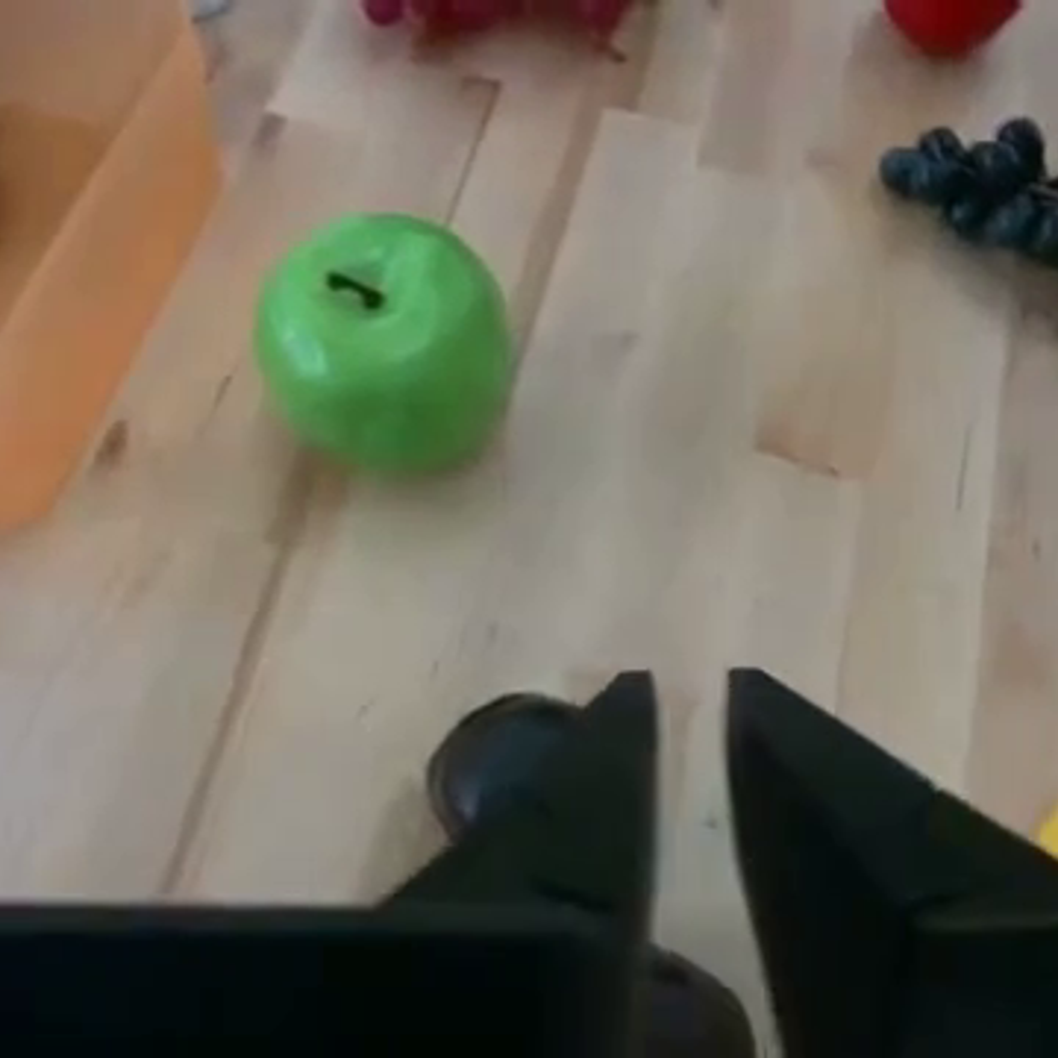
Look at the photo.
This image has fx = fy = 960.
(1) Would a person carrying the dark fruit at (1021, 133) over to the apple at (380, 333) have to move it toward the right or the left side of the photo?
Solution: Left
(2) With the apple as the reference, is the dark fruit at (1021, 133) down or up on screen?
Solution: Up
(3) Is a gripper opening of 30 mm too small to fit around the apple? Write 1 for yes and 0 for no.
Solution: 1
